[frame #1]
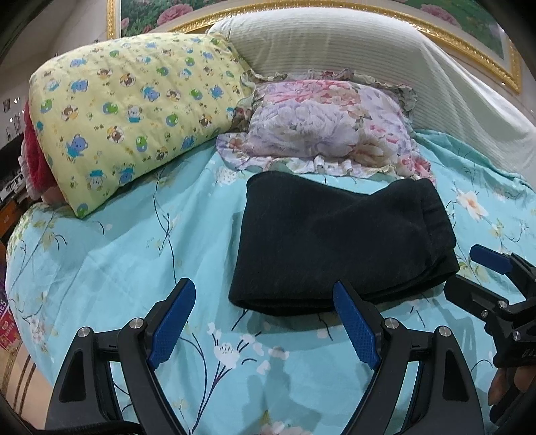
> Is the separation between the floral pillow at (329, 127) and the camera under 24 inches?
Yes.
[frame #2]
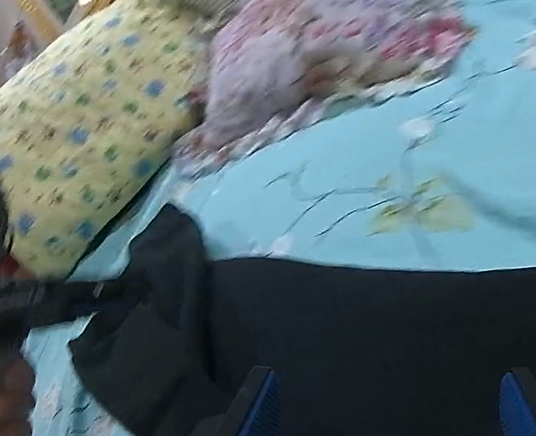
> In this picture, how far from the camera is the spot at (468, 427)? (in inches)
Around 6.4 inches.
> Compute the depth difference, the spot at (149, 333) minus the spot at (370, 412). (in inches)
Around 8.4 inches.
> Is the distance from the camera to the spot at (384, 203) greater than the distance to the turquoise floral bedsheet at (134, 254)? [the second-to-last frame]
No.
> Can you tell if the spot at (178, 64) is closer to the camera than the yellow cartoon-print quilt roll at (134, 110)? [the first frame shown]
No.
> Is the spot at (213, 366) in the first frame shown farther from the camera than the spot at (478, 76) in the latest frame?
No.
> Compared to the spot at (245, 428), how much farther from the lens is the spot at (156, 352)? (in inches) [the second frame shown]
Around 11.7 inches.
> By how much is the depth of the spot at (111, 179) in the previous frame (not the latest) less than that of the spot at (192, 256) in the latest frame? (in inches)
5.6 inches.
